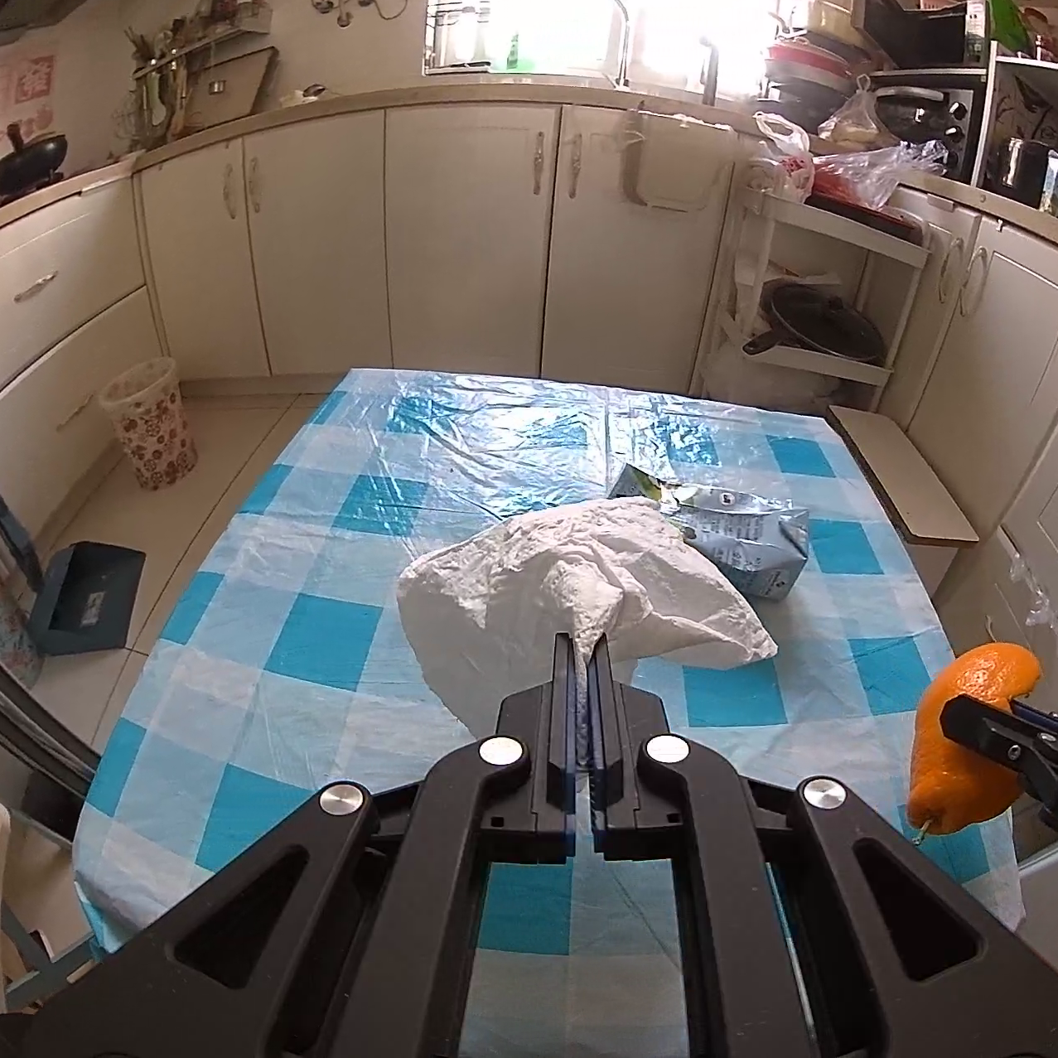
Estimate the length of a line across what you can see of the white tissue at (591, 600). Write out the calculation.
Physical size ≈ 10.0 cm
Opposite edges: (413, 650), (715, 567)
Size in the image = √((715 − 413)² + (650 − 567)²) = 313 px
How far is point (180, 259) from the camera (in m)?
0.90
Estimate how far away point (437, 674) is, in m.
0.16
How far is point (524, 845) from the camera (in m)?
0.07
